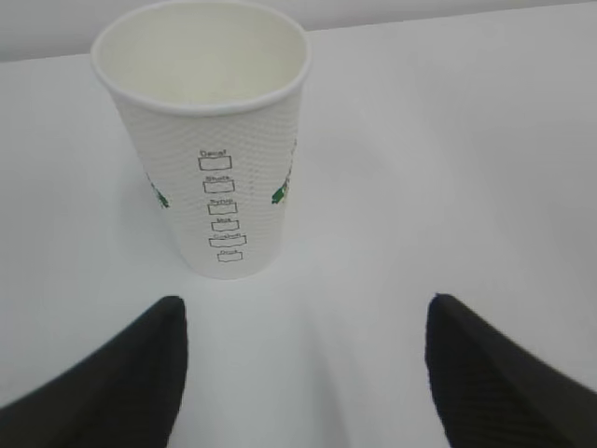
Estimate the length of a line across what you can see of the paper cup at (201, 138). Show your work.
Physical span ≈ 7.2 cm
Edge pixels: (143, 166), (301, 91)
Span in pixels = √((301 - 143)² + (166 - 91)²) = 175 px
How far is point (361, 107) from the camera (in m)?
0.364
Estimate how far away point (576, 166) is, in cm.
31.7
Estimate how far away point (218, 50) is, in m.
0.221
